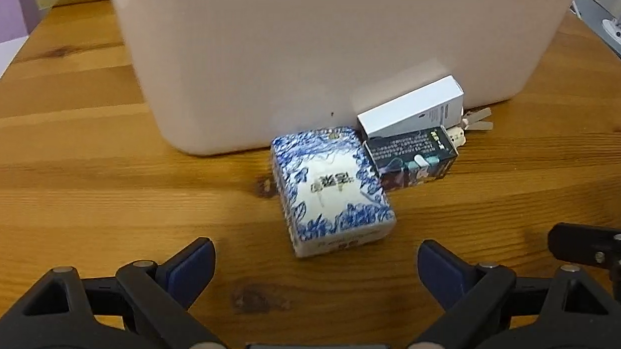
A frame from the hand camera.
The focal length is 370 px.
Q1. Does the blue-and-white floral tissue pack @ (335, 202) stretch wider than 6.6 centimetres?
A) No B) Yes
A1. A

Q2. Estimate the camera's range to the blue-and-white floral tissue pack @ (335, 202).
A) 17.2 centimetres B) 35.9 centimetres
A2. A

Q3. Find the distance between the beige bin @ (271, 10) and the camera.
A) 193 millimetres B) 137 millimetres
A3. B

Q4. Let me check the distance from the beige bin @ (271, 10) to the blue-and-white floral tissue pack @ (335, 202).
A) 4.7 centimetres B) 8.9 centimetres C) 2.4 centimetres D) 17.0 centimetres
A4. B

